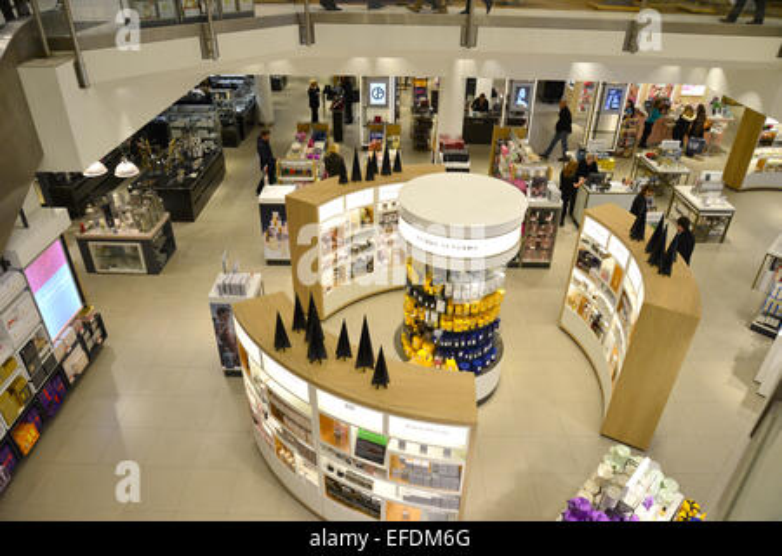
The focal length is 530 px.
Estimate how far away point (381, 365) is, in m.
4.621
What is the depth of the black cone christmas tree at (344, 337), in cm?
494.1
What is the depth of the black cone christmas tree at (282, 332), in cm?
501.4
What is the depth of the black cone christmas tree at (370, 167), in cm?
846.5
